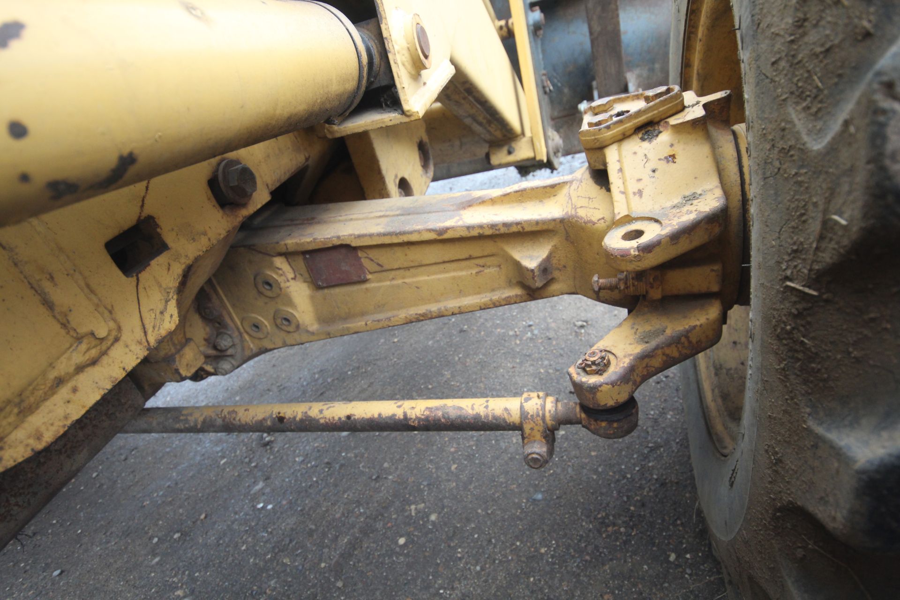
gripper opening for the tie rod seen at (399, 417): 1.4 in
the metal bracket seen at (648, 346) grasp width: 3.1 in
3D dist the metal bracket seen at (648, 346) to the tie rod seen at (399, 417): 14.4 in
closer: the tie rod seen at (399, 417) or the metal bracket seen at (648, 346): the metal bracket
